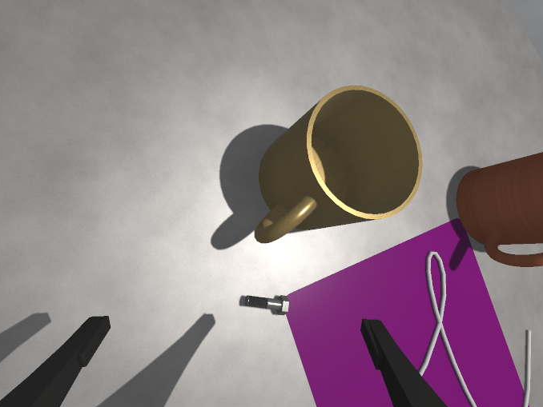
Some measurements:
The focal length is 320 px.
How far from the camera would you say the spot at pixel x=67, y=405 is? Tell me briefly.
Roughly 0.189 meters.
If you measured from the camera, would the mug at pixel x=347, y=160 or the bolt at pixel x=269, y=303 be closer? Answer in a sentence.
The bolt is nearer the lens.
Is it the spot at pixel x=257, y=125 or the spot at pixel x=138, y=246 that's closer to the camera? Tell me briefly.
the spot at pixel x=138, y=246
What's nearer the camera in this picture, the spot at pixel x=333, y=333 or the spot at pixel x=47, y=107? Answer in a sentence.
That's the spot at pixel x=47, y=107.
How distant is the spot at pixel x=333, y=333 from the mug at pixel x=347, y=160? Tell me briefly.
approx 0.145 meters
